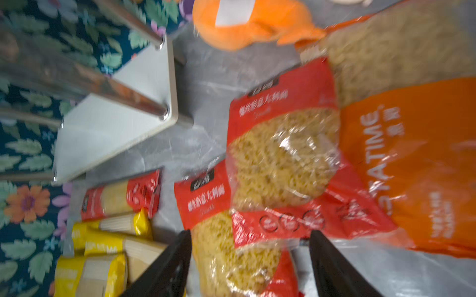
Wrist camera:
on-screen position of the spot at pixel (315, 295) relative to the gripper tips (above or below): below
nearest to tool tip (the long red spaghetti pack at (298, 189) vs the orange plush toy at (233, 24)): long red spaghetti pack
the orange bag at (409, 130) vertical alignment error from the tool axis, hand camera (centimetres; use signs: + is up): 3
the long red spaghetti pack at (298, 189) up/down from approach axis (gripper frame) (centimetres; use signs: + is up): -4
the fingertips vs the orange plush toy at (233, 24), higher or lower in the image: lower
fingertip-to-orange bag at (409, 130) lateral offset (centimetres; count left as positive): -15
